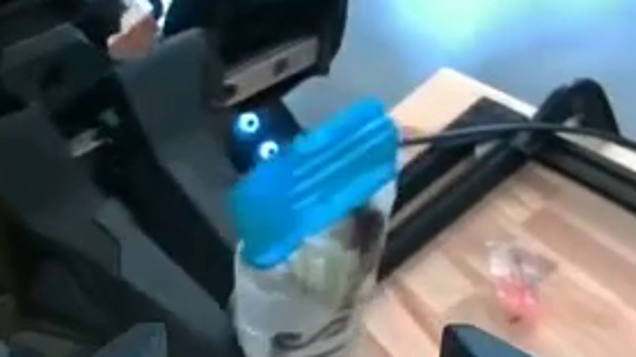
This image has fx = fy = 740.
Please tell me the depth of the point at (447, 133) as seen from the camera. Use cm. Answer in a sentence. The point at (447, 133) is at a depth of 64.1cm.
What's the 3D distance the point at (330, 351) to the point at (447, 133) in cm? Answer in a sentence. Measured point to point, the point at (330, 351) and the point at (447, 133) are 53.5cm apart.
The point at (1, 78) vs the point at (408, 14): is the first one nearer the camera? yes
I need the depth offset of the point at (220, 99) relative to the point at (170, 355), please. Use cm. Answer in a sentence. Taking the point at (170, 355) as the reference, the point at (220, 99) is farther away by 4.5cm.
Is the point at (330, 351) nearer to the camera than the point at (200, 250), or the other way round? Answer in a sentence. Comparing the point at (200, 250) with the point at (330, 351), the nearer to the camera is the point at (330, 351).
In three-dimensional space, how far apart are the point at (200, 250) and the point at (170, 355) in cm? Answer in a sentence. The segment joining the point at (200, 250) and the point at (170, 355) has a length of 2.9cm.
